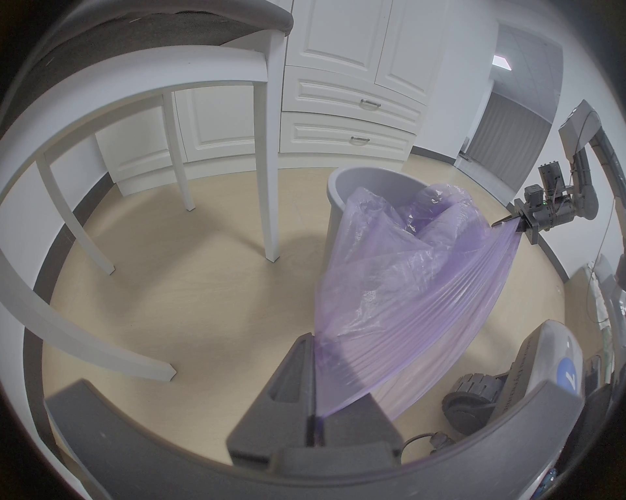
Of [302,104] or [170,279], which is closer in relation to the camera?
[170,279]

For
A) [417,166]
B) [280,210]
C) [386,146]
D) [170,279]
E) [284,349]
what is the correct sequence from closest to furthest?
[284,349] → [170,279] → [280,210] → [386,146] → [417,166]

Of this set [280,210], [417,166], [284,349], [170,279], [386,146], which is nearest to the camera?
[284,349]

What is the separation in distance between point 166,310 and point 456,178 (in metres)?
2.265

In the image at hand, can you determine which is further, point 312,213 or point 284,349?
point 312,213

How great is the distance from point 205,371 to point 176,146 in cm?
54.9

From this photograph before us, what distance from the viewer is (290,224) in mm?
506

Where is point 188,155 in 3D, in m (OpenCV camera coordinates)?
(-0.517, -0.397, 0.543)

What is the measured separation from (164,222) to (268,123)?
20.28 inches

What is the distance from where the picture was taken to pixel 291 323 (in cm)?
31.8

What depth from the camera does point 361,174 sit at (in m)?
0.274

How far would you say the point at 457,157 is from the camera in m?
1.715

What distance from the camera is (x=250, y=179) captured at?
67.0cm

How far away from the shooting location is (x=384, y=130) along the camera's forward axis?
0.727 m

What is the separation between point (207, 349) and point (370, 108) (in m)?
1.037

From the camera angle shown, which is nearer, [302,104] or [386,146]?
[302,104]

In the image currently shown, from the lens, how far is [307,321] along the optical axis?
32.4cm

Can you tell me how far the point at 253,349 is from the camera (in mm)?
273

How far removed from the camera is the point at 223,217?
49.1 centimetres

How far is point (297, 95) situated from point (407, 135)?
664 millimetres

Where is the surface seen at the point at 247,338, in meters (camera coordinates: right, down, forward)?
(-0.123, 0.165, 0.285)

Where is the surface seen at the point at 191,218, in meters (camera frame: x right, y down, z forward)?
(-0.394, -0.107, 0.473)

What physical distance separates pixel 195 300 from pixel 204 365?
0.139 meters
